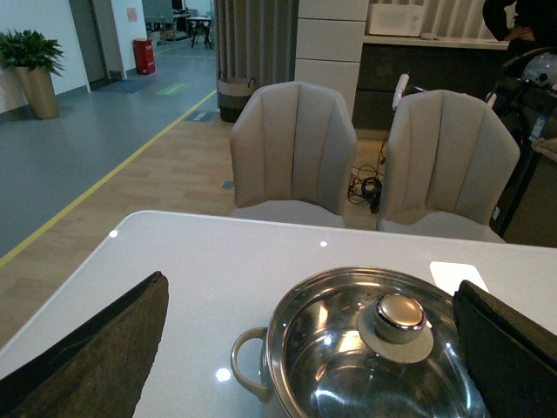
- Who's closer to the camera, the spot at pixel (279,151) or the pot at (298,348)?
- The pot at (298,348).
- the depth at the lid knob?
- Roughly 30.8 cm.
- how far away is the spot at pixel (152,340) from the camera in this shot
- Roughly 9.0 cm.
